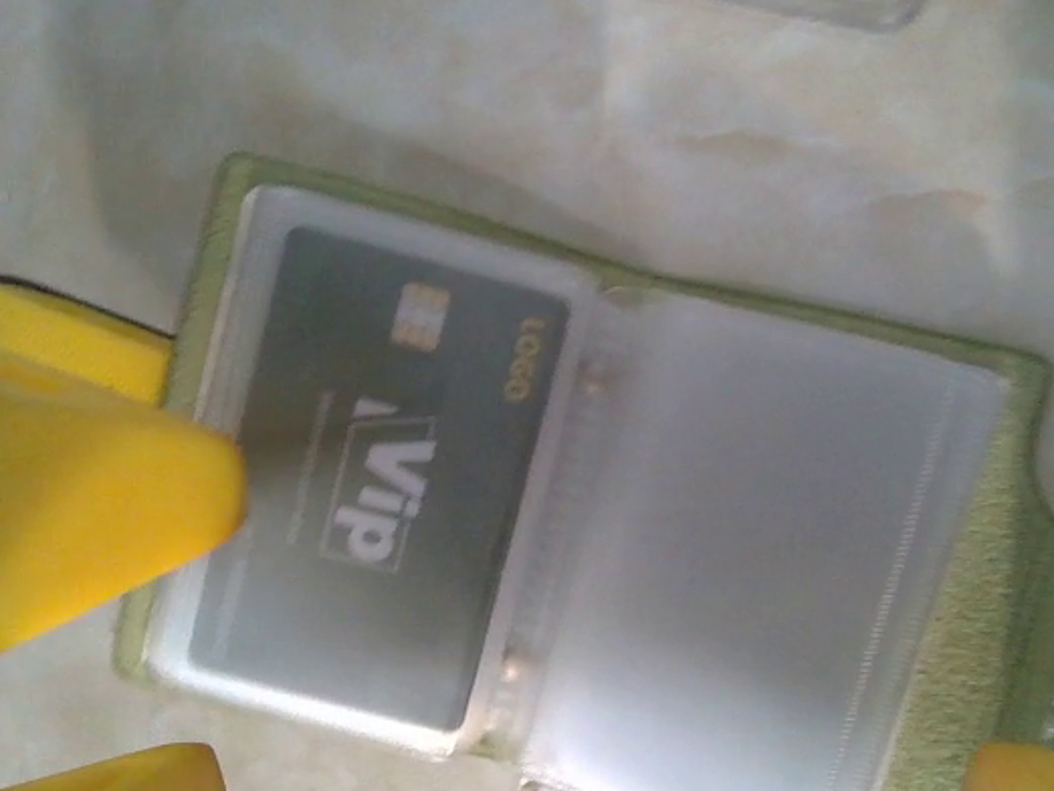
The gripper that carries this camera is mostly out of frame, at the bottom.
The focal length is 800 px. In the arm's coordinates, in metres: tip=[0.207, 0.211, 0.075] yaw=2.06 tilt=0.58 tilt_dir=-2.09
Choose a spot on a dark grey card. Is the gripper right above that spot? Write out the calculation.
Dark grey card: at (378, 549)
Going straight down, the gripper lands at: (695, 683)
Error right in the picture ≈ -0.056 m
Error up in the picture ≈ 0.025 m
Picture right, in the arm's axes = (cos(yaw), sin(yaw)) = (cos(2.06), sin(2.06)) = (-0.470, 0.883)
Picture up, in the arm's axes = (-sin(yaw), cos(yaw)) = (-0.883, -0.470)
Move = error right * picture right + error up * picture up = -0.056 * (-0.470, 0.883) + 0.025 * (-0.883, -0.470) = (0.004, -0.061) m
Goal = tip + move = (0.207, 0.211) + (0.004, -0.061) = (0.211, 0.150) m
Length of the move = sqrt(0.004^2 + (-0.061)^2) = 0.061 m
Lined up (within 0.02 m)? 0.061 >= 0.02, so no
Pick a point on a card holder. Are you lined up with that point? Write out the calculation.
Card holder: at (630, 580)
Going straight down, the gripper lands at: (695, 683)
Error right in the picture ≈ -0.011 m
Error up in the picture ≈ 0.020 m
Picture right, in the arm's axes = (cos(yaw), sin(yaw)) = (cos(2.06), sin(2.06)) = (-0.470, 0.883)
Picture up, in the arm's axes = (-sin(yaw), cos(yaw)) = (-0.883, -0.470)
Move = error right * picture right + error up * picture up = -0.011 * (-0.470, 0.883) + 0.020 * (-0.883, -0.470) = (-0.012, -0.019) m
Goal = tip + move = (0.207, 0.211) + (-0.012, -0.019) = (0.195, 0.192) m
Length of the move = sqrt((-0.012)^2 + (-0.019)^2) = 0.022 m
Lined up (within 0.02 m)? 0.022 >= 0.02, so no
